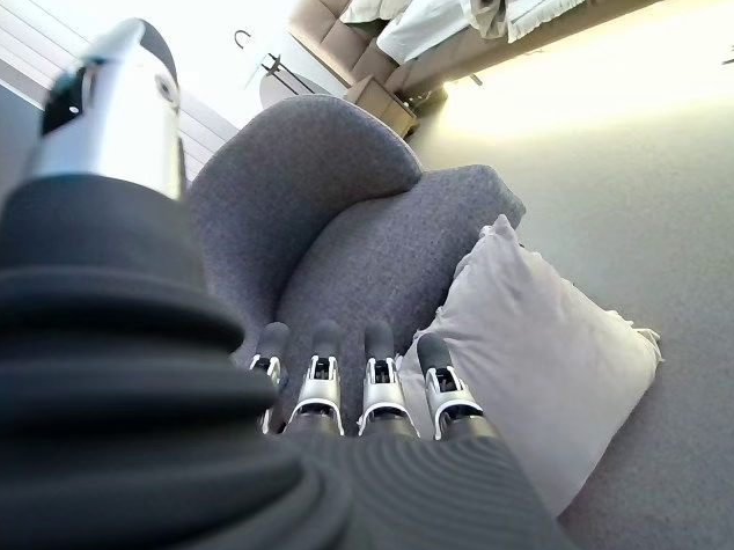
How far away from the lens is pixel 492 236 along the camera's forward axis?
53.7 centimetres

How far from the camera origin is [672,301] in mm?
624

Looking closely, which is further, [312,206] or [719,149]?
[312,206]

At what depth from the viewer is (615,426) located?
1.864 feet

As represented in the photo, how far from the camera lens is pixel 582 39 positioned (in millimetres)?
1086

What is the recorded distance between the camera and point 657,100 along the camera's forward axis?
824 mm

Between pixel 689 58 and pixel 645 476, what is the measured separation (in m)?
0.89

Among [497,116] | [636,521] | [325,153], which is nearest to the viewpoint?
[636,521]

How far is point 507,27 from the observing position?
46.02 inches

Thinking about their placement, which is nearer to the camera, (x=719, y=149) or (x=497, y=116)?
(x=719, y=149)

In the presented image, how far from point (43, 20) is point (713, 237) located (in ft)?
7.30

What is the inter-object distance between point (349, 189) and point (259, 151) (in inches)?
10.39

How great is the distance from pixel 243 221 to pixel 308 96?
368 millimetres

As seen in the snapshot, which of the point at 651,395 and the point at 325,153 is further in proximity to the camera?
the point at 325,153

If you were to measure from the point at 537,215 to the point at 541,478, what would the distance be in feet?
1.97

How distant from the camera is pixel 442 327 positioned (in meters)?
0.53

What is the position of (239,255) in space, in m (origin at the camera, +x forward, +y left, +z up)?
(0.901, 0.345, 0.053)

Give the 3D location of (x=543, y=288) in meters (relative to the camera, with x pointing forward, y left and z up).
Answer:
(0.523, -0.253, -0.021)

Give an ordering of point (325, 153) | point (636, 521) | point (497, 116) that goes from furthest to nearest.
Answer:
1. point (497, 116)
2. point (325, 153)
3. point (636, 521)

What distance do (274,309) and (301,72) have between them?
1.45 meters

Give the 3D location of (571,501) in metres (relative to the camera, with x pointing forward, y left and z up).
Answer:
(0.578, -0.328, -0.366)

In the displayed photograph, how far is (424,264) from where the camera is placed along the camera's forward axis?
575 mm

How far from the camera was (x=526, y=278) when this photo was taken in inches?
20.57
